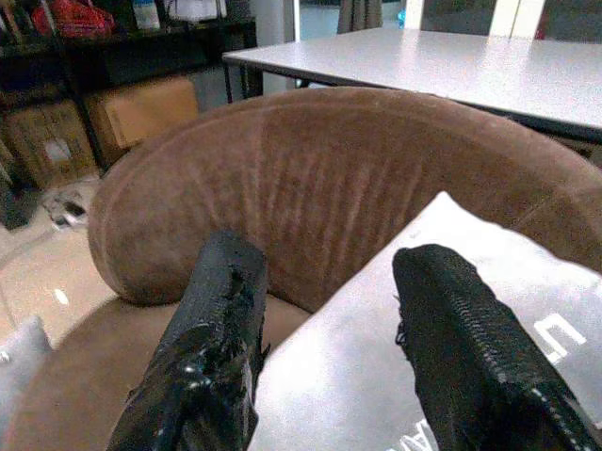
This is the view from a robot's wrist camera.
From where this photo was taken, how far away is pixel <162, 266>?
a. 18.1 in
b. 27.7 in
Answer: b.
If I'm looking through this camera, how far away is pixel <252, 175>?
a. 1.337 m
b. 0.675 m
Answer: b.
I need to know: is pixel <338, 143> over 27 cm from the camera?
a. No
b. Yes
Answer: b.
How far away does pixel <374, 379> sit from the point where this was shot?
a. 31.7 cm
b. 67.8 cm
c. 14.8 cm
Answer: a.
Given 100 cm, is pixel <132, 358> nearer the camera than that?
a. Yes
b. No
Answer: a.
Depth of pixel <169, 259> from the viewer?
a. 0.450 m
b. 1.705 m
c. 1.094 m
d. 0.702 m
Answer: d.
